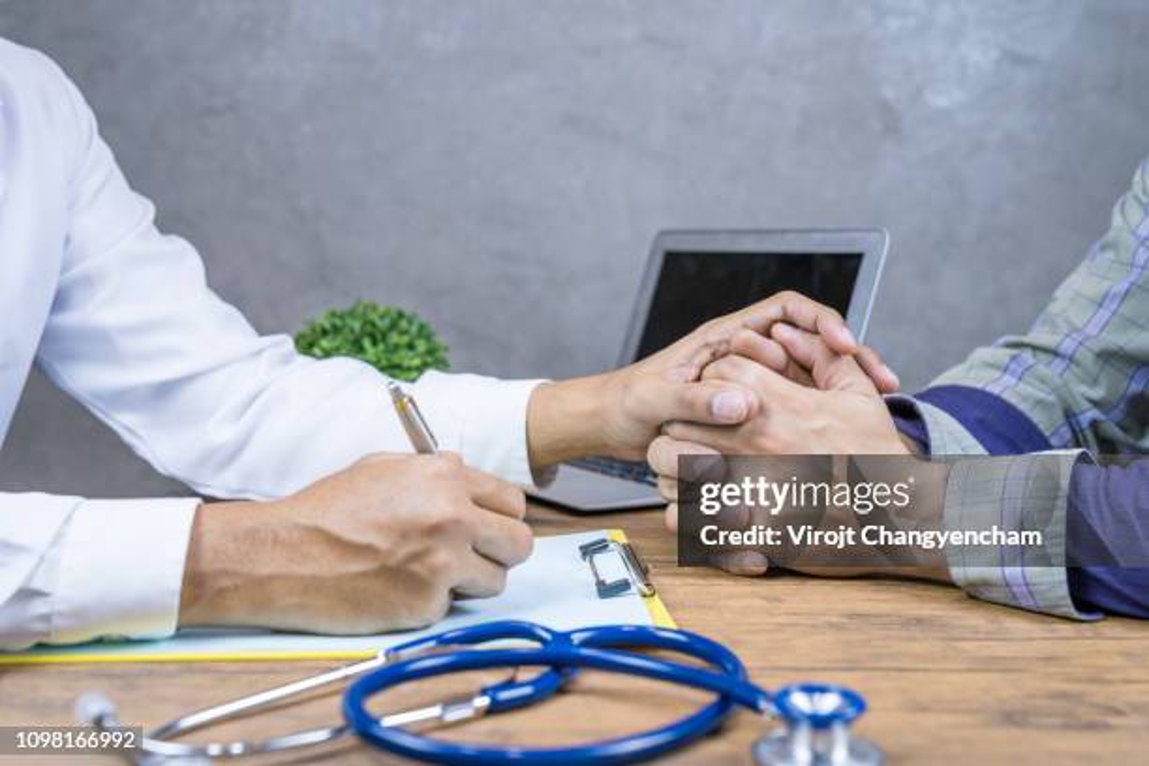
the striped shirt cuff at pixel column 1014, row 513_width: 4 in
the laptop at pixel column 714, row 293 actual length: 15 in
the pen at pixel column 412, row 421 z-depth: 40 in
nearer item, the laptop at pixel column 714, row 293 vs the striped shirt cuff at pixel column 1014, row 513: the striped shirt cuff
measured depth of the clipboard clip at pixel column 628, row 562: 41 in
